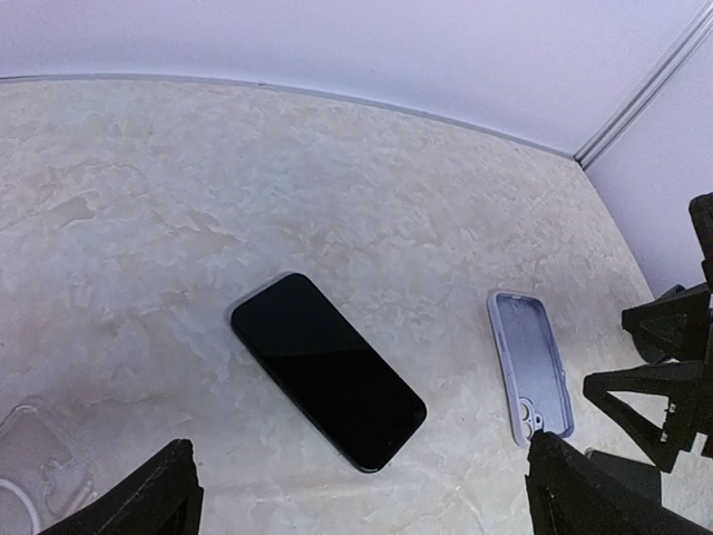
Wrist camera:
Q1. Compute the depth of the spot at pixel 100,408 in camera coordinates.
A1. about 0.197 metres

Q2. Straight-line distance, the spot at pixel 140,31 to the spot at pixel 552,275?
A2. about 0.561 metres

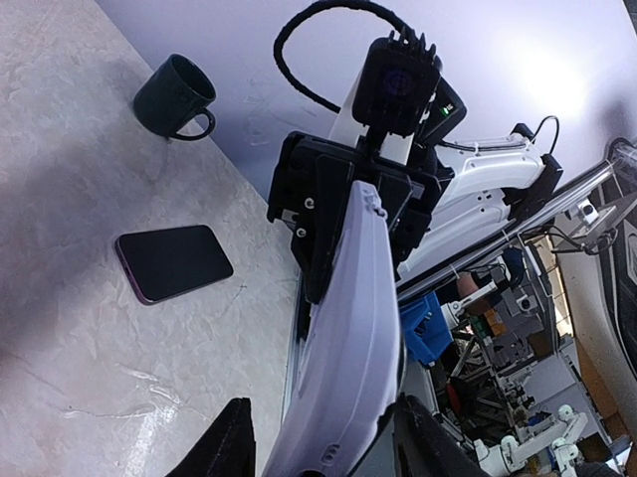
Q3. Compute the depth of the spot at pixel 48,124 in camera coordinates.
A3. about 0.264 metres

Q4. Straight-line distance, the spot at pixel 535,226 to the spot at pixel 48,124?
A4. about 0.890 metres

